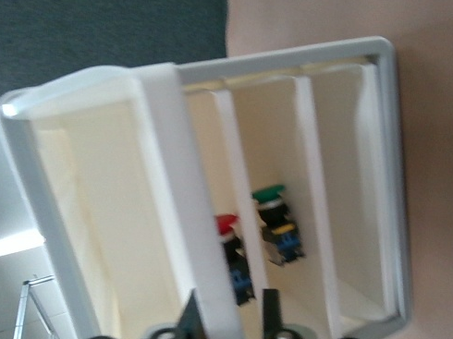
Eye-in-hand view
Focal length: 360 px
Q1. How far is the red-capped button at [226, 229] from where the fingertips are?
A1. 5.9 in

